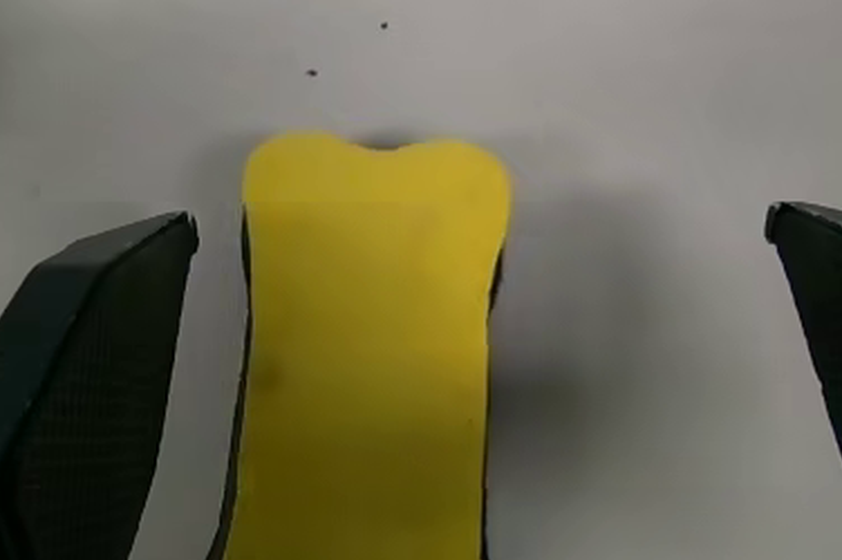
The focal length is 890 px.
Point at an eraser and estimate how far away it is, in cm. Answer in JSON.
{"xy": [363, 404], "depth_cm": 10.1}
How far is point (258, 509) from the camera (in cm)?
9.4
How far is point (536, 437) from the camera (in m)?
0.11
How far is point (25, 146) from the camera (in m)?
0.12
